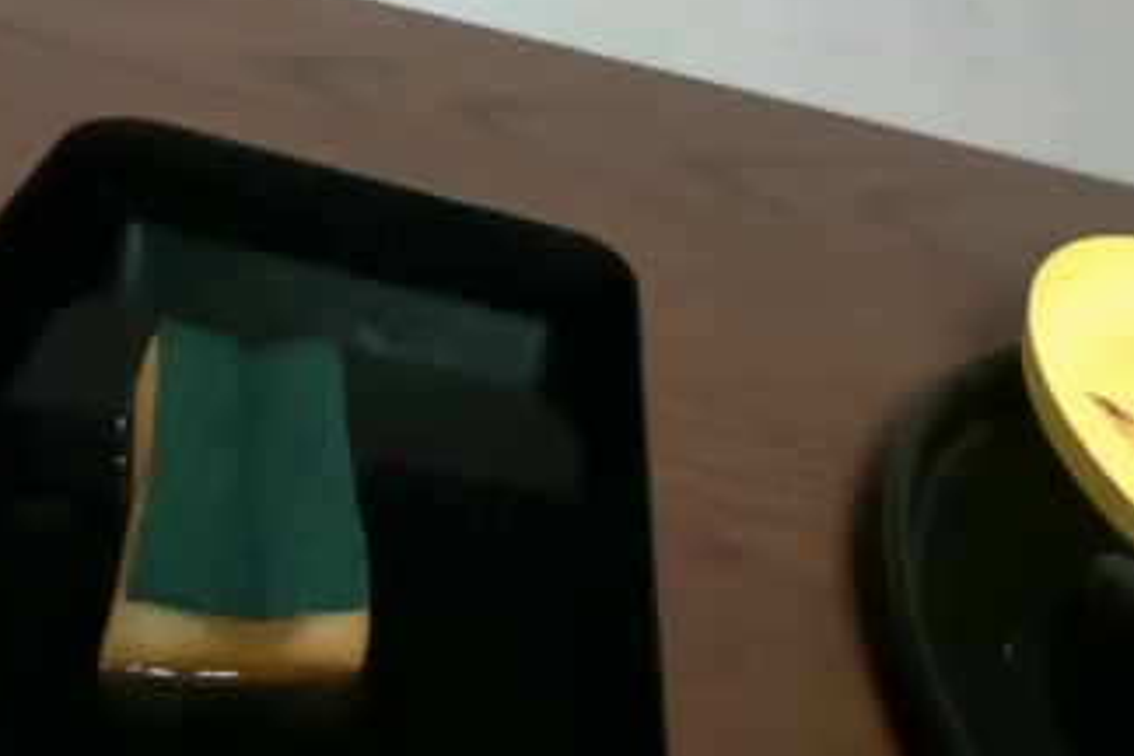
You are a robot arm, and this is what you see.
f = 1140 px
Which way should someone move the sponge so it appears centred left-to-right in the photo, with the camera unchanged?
right
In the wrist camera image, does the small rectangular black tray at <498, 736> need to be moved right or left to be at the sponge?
left
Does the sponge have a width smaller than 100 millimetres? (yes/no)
yes
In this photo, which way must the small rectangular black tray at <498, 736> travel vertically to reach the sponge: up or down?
up
